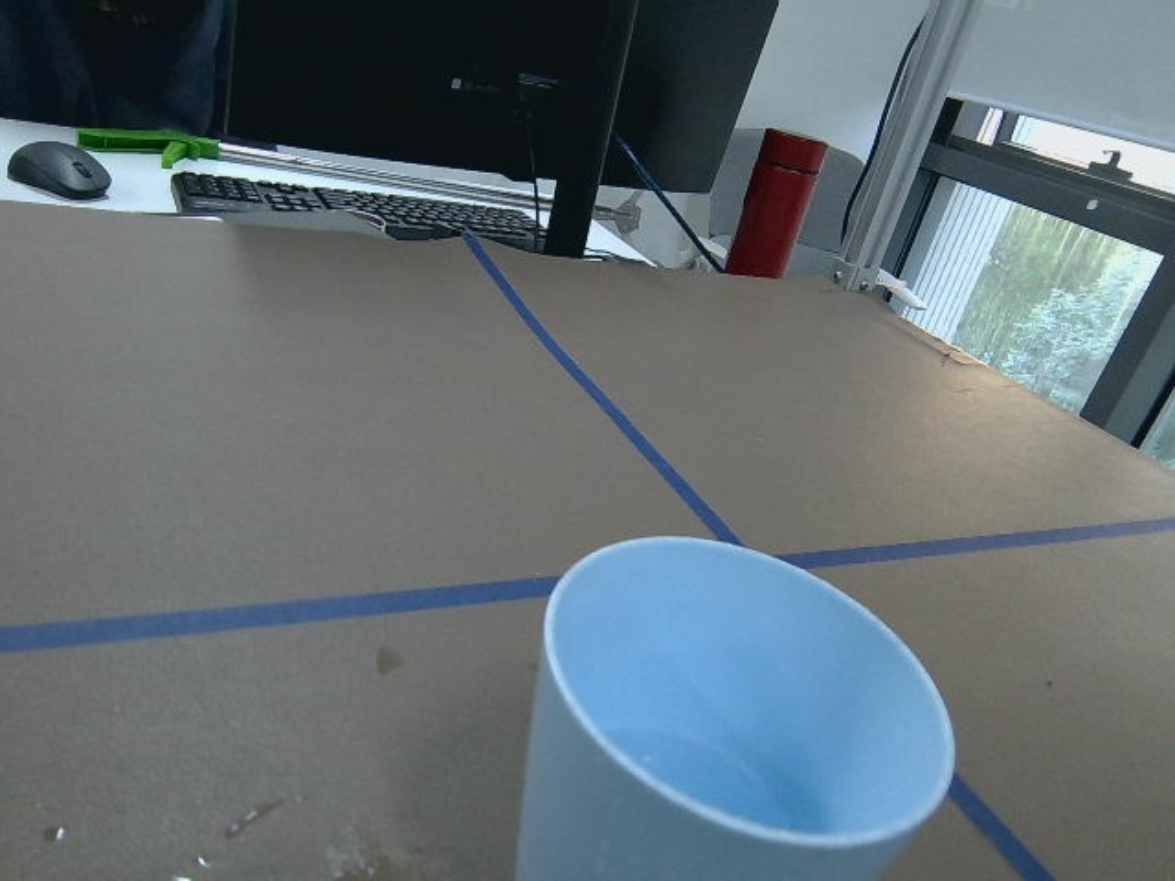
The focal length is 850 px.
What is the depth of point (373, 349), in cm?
44.6
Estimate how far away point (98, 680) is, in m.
0.223
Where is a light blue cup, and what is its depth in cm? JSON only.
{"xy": [737, 725], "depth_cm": 20.1}
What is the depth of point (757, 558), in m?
0.189
